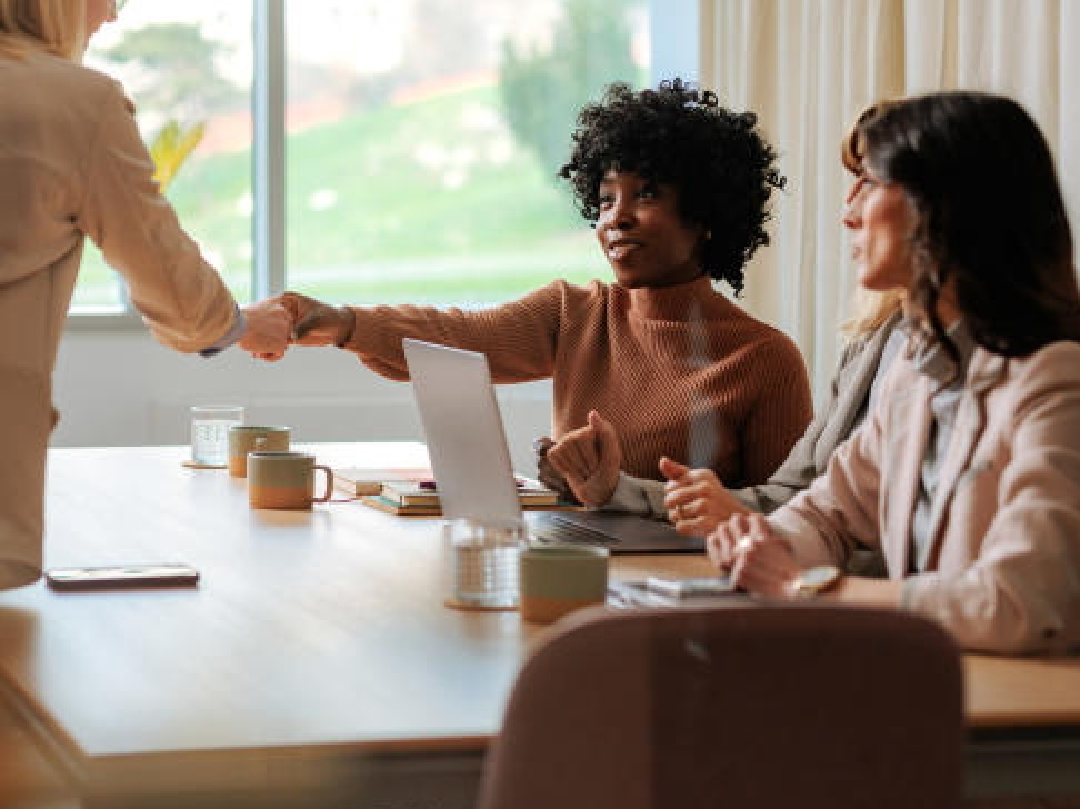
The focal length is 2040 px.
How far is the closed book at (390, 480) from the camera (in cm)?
291.6
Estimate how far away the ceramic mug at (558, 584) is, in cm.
183.9
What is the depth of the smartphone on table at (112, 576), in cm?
203.9
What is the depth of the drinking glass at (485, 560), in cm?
192.4
